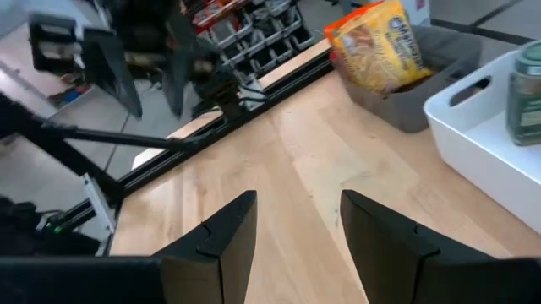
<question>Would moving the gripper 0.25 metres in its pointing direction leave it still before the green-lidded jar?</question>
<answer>no</answer>
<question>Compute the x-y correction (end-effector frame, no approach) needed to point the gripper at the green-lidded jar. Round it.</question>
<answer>0.24 metres to the right, then 0.03 metres up</answer>
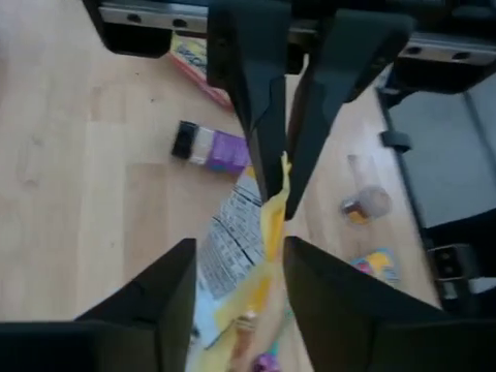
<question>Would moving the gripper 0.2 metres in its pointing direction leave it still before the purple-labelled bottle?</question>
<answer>yes</answer>
